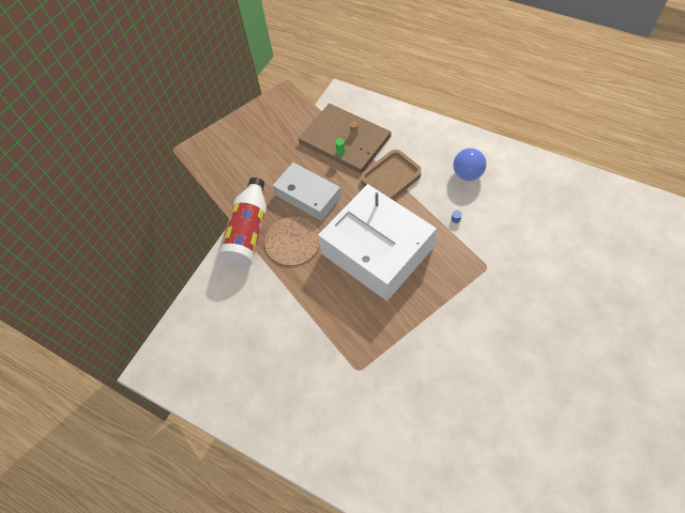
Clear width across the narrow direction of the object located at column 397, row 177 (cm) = 6.6
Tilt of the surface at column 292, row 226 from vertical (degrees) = 90
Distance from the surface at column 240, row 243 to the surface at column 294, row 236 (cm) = 11.0
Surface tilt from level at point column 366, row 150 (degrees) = 1
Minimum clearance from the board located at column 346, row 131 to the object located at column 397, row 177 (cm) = 0.7
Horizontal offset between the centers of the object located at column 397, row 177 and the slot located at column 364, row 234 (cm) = 17.5
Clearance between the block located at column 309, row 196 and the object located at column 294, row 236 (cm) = 1.3
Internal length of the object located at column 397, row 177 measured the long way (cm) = 8.8
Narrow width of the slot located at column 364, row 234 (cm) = 3.8
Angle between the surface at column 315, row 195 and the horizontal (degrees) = 0
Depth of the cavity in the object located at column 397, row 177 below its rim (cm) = 0.8
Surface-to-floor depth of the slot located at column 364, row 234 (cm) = 0.7
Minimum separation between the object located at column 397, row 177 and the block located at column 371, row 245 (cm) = 2.2
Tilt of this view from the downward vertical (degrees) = 29
